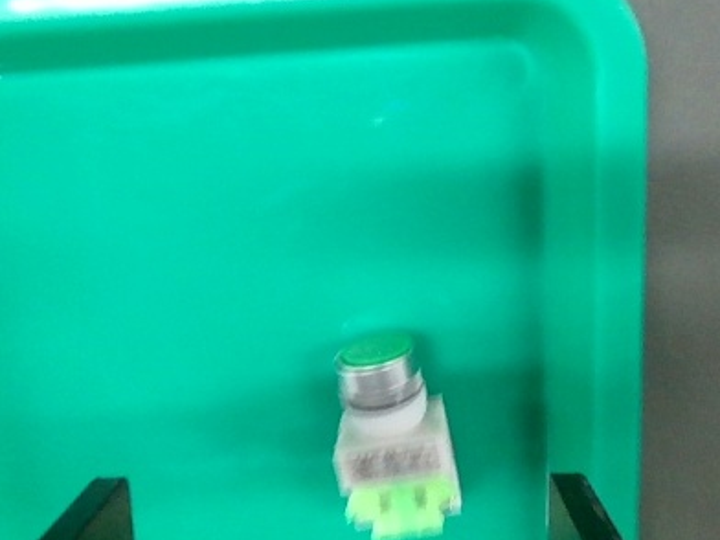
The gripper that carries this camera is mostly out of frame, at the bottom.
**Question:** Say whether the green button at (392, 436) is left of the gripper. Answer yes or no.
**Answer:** No.

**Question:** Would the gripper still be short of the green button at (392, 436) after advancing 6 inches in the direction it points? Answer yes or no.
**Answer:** No.

